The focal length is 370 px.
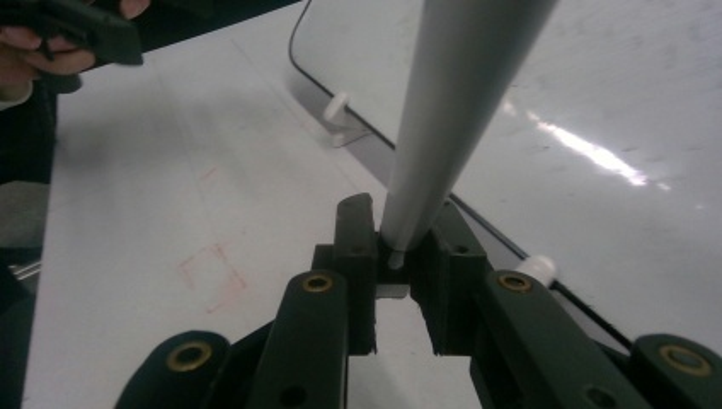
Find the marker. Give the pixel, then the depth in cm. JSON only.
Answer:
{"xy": [460, 103], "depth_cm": 4.4}

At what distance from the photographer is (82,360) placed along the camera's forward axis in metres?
0.191

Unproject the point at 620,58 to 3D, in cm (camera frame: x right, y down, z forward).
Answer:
(10.4, -5.8, 14.7)

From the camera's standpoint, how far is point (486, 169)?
17.6 cm

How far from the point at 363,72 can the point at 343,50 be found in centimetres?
3.5

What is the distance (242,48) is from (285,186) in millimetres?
254

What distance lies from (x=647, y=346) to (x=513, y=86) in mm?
146

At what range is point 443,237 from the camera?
79mm

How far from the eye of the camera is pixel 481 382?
7.1cm

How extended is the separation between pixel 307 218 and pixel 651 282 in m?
0.173

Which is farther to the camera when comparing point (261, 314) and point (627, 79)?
point (261, 314)

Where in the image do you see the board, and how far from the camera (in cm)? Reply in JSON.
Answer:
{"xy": [596, 86], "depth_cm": 15.1}

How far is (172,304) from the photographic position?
206 mm

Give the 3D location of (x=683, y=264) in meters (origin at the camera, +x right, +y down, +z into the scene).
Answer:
(0.107, 0.020, 0.122)

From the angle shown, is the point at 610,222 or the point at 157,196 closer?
the point at 610,222

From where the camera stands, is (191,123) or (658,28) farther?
(191,123)

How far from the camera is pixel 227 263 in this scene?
220 mm

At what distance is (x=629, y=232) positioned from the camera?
0.437 ft

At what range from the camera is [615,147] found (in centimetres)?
14.2
